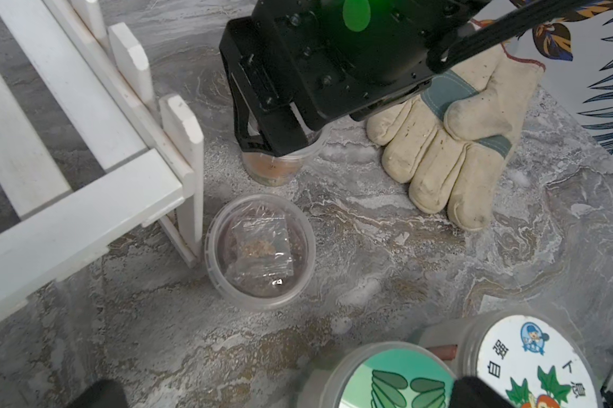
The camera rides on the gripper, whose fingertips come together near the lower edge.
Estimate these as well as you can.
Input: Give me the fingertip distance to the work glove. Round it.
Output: 32 centimetres
